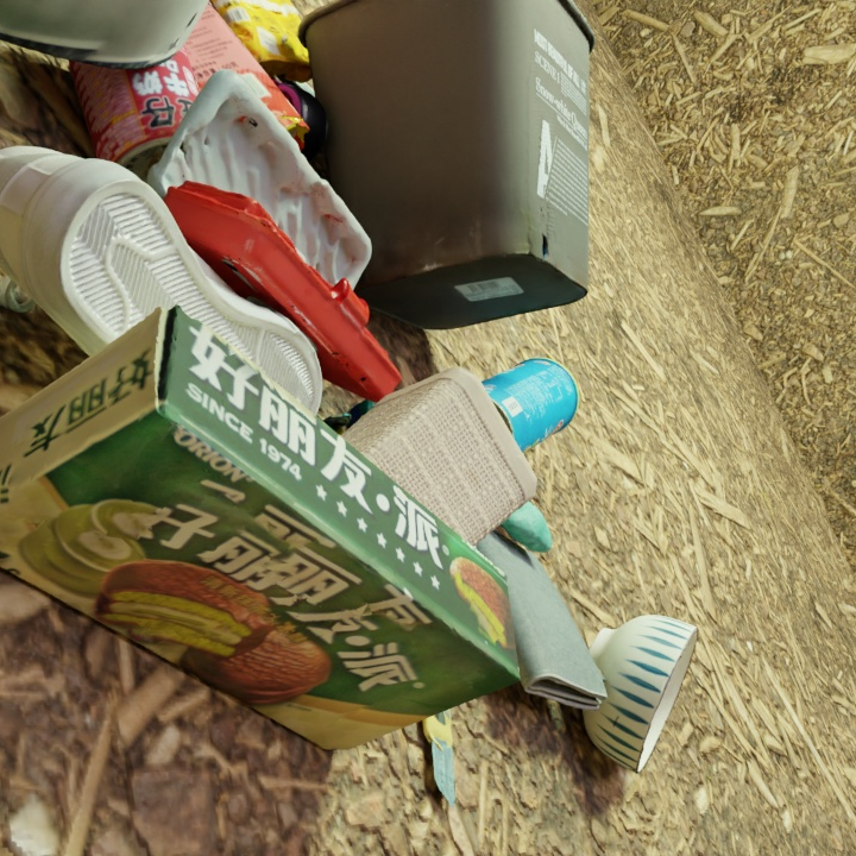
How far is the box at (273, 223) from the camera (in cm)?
62.3
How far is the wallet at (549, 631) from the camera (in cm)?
77.6
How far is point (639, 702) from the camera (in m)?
0.79
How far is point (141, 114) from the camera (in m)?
0.58
